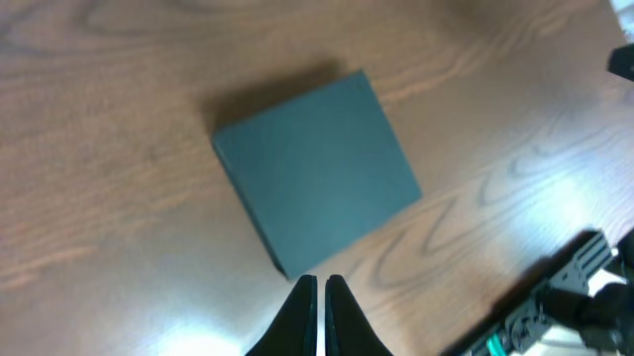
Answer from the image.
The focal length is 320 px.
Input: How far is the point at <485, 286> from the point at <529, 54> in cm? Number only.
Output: 44.8
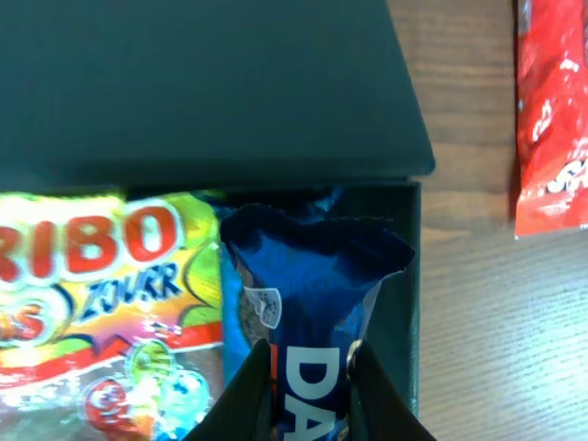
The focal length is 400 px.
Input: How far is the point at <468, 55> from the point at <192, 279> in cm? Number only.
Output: 17.3
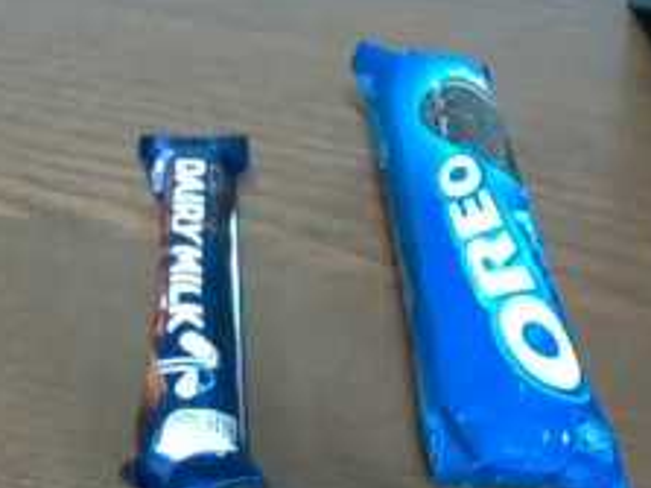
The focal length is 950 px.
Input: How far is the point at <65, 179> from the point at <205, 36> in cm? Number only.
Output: 11.3
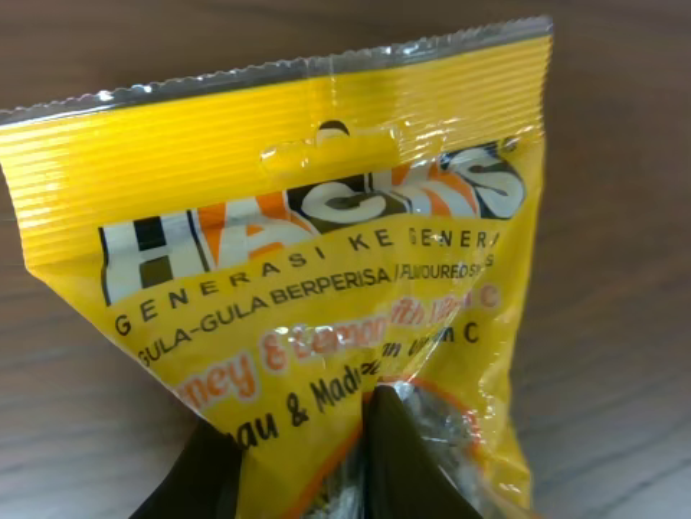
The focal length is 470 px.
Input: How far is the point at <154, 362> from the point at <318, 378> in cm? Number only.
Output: 2.8
